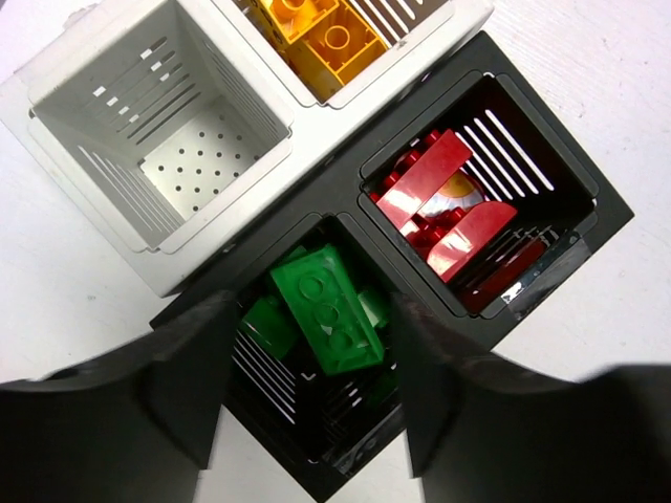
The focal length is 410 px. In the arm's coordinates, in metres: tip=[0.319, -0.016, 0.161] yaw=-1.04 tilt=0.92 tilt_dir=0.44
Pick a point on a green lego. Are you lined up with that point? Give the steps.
Green lego: at (316, 287)
Going straight down, the gripper lands at: (307, 295)
Error right in the image ~ 0.003 m
Error up in the image ~ 0.004 m
Image right, in the arm's axes = (cos(yaw), sin(yaw)) = (cos(-1.04), sin(-1.04)) = (0.506, -0.862)
Image up, in the arm's axes = (-sin(yaw), cos(yaw)) = (0.862, 0.506)
Move = error right * image right + error up * image up = 0.003 * (0.506, -0.862) + 0.004 * (0.862, 0.506) = (0.005, -0.001) m
New position = tip + move = (0.319, -0.016) + (0.005, -0.001) = (0.324, -0.017) m
Distance to move = sqrt(0.005**2 + (-0.001)**2) = 0.005 m
Lined up (within 0.02 m)? 0.005 < 0.02, so yes
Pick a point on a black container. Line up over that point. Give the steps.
Black container: at (322, 424)
Going straight down, the gripper lands at: (307, 295)
Error right in the image ~ 0.008 m
Error up in the image ~ -0.063 m
Image right, in the arm's axes = (cos(yaw), sin(yaw)) = (cos(-1.04), sin(-1.04)) = (0.506, -0.862)
Image up, in the arm's axes = (-sin(yaw), cos(yaw)) = (0.862, 0.506)
Move = error right * image right + error up * image up = 0.008 * (0.506, -0.862) + (-0.063) * (0.862, 0.506) = (-0.050, -0.039) m
New position = tip + move = (0.319, -0.016) + (-0.050, -0.039) = (0.269, -0.055) m
Distance to move = sqrt((-0.050)**2 + (-0.039)**2) = 0.063 m
Lined up to begin with (within 0.02 m)? 0.063 >= 0.02, so no
